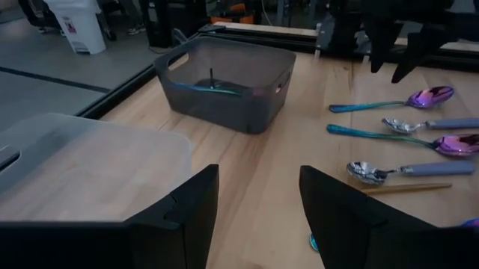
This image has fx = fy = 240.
Estimate how much forward motion is left before the fingertips draw even with the lavender handle at pixel (459, 167).
[A] 26.9 inches
[B] 6.6 inches
[C] 10.5 inches
[D] 16.8 inches
Answer:
[B] 6.6 inches
For alignment with the silver spoon at pixel (373, 175), would you move the gripper left or right?
[A] right
[B] left
Answer:
[A] right
Which side of the fingers is the lavender handle at pixel (459, 167) on, and how far over?
[A] right by 10.1 inches
[B] left by 10.1 inches
Answer:
[A] right by 10.1 inches
How far are the gripper fingertips from the spoon handle at pixel (337, 108)?
[A] 13.0 inches
[B] 7.8 inches
Answer:
[A] 13.0 inches
